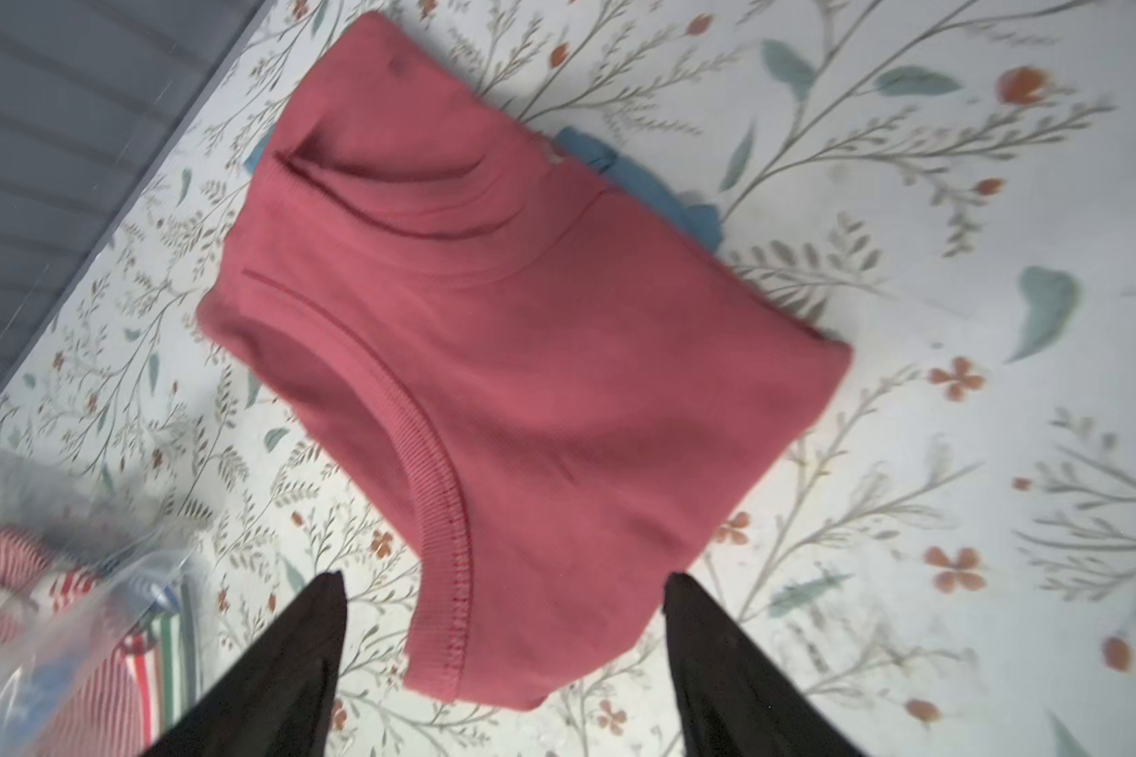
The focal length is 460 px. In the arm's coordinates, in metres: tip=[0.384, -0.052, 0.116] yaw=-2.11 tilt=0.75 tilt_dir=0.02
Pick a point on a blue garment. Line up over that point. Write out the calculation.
Blue garment: pixel (652, 184)
Going straight down, the gripper lands at: (608, 523)
Gap right in the image ≈ 0.017 m
Gap up in the image ≈ 0.126 m
Image right, in the arm's axes = (cos(yaw), sin(yaw)) = (cos(-2.11), sin(-2.11)) = (-0.513, -0.858)
Image up, in the arm's axes = (-sin(yaw), cos(yaw)) = (0.858, -0.513)
Move = gap right × image right + gap up × image up = 0.017 × (-0.513, -0.858) + 0.126 × (0.858, -0.513) = (0.099, -0.079) m
Target = tip + move = (0.384, -0.052) + (0.099, -0.079) = (0.483, -0.131) m
Distance to move = √(0.099² + (-0.079)²) = 0.127 m
Lined up before moving (within 0.02 m)? 0.127 ≥ 0.02, so no
